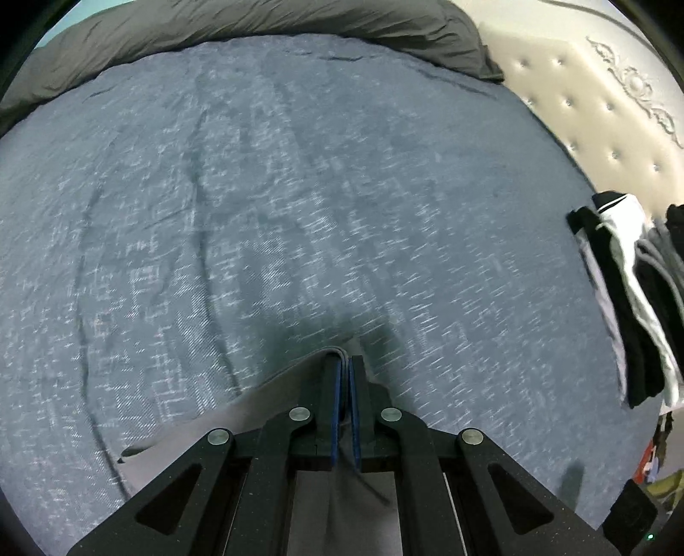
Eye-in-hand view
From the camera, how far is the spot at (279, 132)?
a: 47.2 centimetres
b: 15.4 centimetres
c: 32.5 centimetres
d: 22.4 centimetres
d
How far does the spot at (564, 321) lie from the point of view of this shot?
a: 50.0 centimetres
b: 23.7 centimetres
b
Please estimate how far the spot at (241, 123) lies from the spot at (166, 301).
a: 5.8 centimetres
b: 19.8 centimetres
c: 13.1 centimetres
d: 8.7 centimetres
b
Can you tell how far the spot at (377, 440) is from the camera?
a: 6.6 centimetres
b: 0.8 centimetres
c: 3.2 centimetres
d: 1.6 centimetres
a
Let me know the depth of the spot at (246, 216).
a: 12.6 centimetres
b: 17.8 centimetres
b
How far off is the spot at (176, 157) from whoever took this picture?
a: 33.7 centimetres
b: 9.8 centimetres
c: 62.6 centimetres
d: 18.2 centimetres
d
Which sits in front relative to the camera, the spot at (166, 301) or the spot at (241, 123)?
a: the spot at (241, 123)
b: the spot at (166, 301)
b
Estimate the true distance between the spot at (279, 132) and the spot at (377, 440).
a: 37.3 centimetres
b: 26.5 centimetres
b
